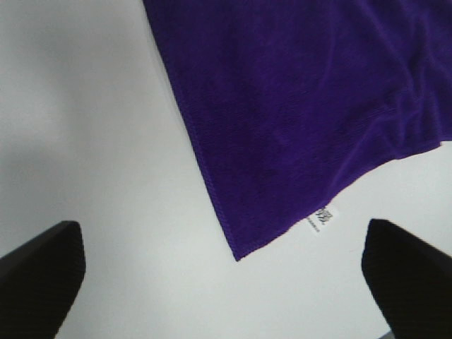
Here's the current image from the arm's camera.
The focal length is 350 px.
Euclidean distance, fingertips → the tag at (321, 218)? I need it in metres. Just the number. 0.163
